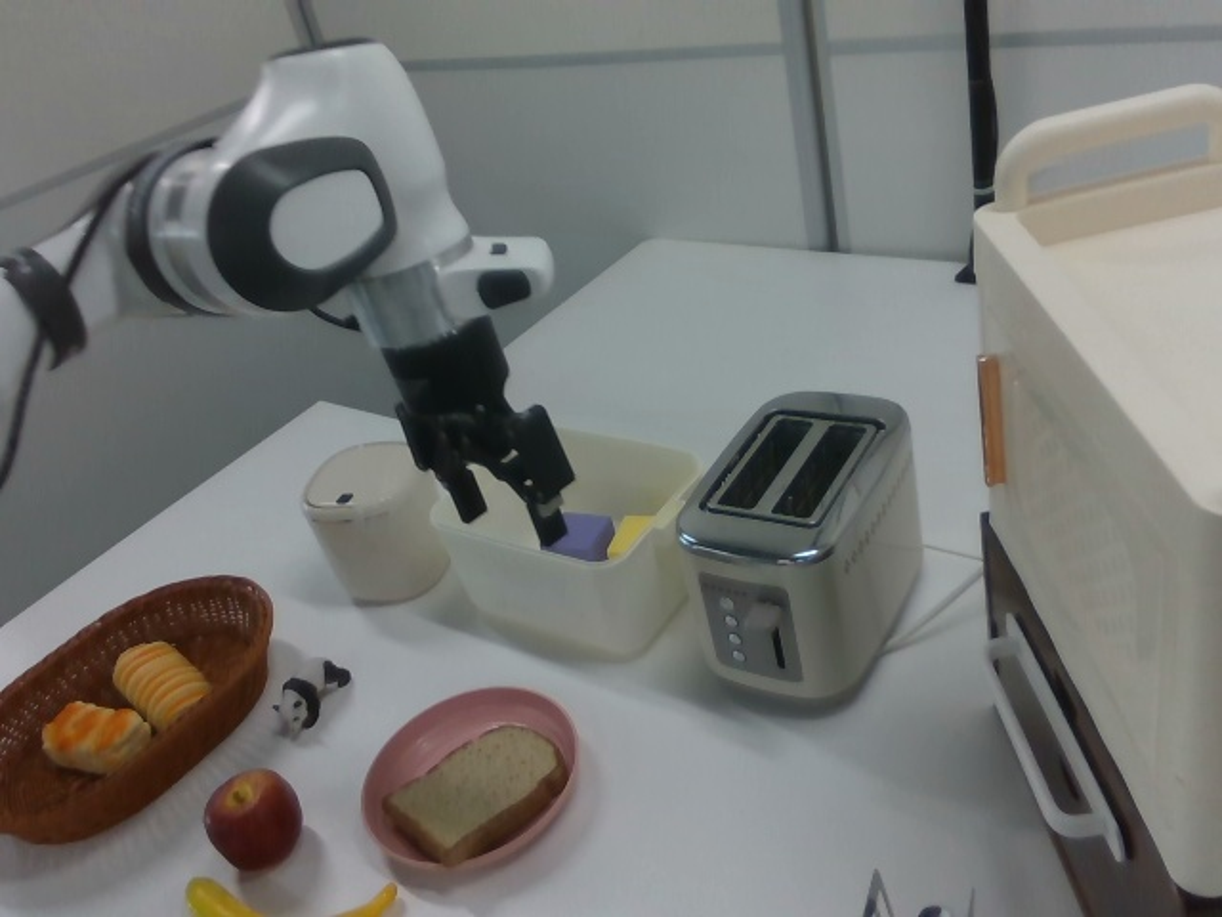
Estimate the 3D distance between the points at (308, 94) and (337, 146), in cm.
3.3
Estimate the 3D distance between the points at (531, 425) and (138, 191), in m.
0.27
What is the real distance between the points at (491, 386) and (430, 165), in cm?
14.6
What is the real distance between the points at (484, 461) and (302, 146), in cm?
24.0
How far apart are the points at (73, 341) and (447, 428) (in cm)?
24.1
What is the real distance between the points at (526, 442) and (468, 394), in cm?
4.9
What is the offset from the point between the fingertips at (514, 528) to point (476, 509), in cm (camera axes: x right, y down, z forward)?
-3.1, -1.3, 2.9
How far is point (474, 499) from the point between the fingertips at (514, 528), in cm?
4.6
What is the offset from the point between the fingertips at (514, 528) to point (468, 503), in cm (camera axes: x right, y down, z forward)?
-3.6, -1.7, 2.3
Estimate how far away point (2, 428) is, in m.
0.56
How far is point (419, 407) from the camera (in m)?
0.76
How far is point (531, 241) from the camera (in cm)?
74.7
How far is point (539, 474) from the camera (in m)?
0.75
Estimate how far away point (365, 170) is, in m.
0.65
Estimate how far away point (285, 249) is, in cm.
62.0
